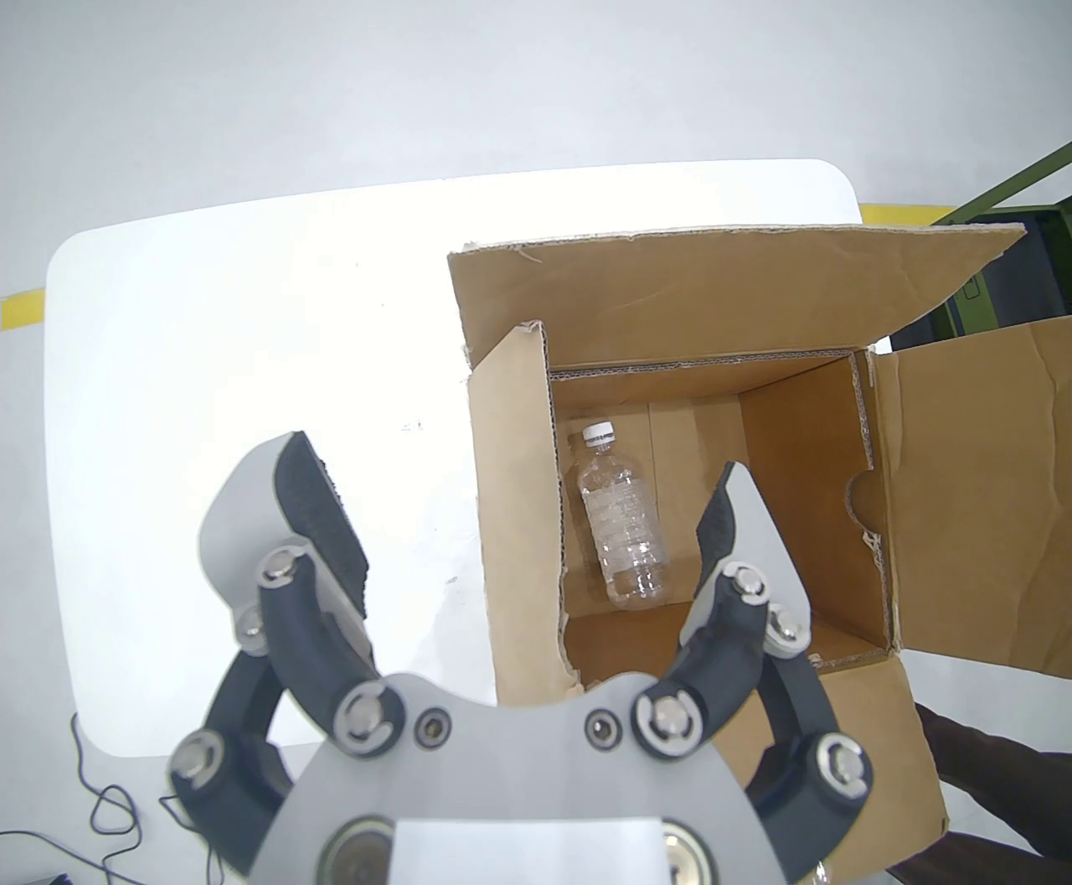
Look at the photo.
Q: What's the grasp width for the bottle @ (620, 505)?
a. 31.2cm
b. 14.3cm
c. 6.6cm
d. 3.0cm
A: c.
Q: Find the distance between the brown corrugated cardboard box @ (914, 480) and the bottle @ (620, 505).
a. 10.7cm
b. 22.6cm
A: b.
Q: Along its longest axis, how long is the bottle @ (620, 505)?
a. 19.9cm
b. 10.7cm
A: a.
